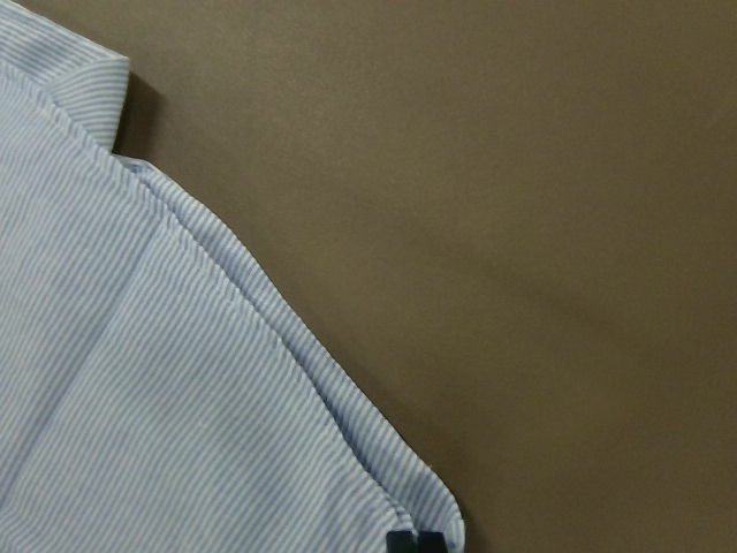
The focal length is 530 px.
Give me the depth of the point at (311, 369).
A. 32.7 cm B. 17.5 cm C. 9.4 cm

B. 17.5 cm

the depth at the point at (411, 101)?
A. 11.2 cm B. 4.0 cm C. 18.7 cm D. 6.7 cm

C. 18.7 cm

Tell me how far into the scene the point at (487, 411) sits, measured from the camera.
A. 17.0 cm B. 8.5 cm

A. 17.0 cm

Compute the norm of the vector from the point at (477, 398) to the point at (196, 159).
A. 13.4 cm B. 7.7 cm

A. 13.4 cm

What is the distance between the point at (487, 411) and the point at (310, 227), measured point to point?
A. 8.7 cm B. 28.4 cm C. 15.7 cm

A. 8.7 cm

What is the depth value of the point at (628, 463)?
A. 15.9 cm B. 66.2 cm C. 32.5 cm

A. 15.9 cm

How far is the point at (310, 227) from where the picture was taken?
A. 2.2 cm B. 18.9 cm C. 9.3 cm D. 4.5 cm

B. 18.9 cm

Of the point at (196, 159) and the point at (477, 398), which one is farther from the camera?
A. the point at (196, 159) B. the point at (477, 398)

A. the point at (196, 159)

